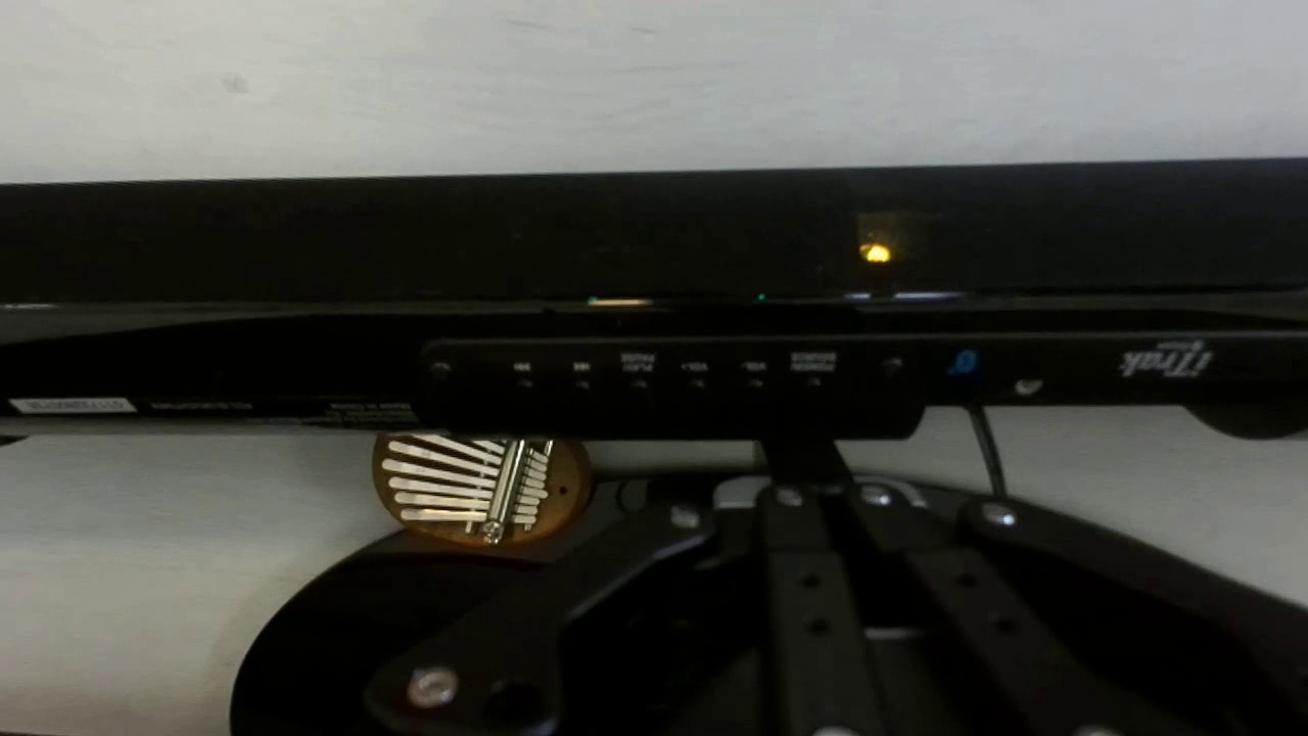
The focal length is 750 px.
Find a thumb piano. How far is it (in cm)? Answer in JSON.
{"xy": [481, 491], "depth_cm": 23.5}
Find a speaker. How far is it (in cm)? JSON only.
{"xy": [306, 244], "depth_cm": 18.8}
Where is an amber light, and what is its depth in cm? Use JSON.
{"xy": [877, 254], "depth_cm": 17.3}
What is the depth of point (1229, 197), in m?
0.183
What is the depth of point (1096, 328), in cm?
16.0
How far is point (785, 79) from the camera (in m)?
0.237
